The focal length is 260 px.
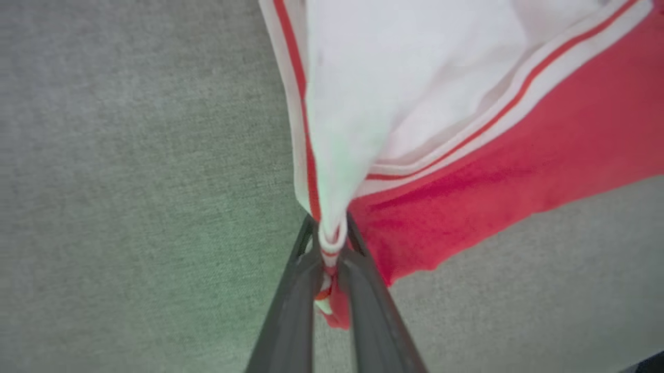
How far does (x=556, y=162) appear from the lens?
11.7 cm

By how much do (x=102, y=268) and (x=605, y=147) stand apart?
0.791ft

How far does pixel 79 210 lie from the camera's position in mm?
104

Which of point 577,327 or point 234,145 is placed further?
point 577,327

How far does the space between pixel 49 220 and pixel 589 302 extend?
0.29m

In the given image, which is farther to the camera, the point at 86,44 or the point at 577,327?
the point at 577,327

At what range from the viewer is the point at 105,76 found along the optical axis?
9.8 cm

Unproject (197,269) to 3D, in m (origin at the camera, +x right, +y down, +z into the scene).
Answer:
(-0.060, 0.042, 0.115)

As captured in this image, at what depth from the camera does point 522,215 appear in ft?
0.39

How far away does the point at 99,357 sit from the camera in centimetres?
11.6

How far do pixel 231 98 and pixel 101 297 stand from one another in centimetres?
10.9

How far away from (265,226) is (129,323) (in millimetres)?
79

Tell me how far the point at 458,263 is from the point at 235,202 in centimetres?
11.4

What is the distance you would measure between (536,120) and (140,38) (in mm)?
171

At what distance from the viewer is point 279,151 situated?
0.366ft

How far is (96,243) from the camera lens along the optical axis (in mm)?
108

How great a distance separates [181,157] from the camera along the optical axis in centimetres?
10.7

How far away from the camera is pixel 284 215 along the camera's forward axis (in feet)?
0.38

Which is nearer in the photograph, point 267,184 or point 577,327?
point 267,184

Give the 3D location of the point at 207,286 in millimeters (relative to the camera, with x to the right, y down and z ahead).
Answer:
(-56, 50, 116)

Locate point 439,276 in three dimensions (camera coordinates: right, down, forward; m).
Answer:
(0.056, 0.051, 0.129)
